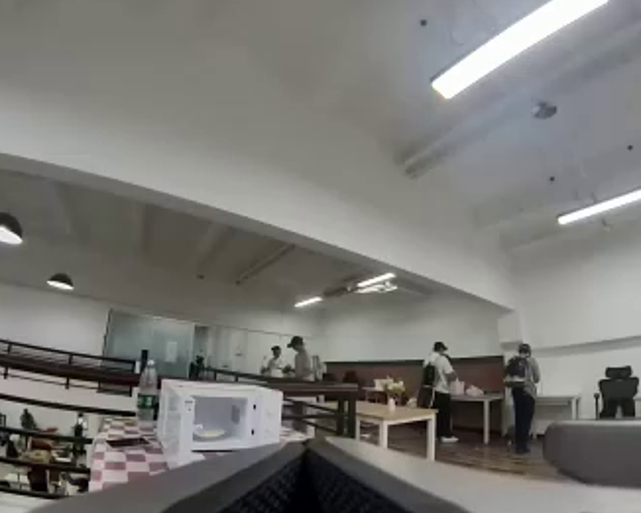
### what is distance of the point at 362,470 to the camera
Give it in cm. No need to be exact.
7

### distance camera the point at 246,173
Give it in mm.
2203

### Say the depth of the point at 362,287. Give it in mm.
5594

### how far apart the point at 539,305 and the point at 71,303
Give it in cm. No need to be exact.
790

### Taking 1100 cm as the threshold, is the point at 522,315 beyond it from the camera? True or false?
false

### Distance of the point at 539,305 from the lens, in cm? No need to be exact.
427

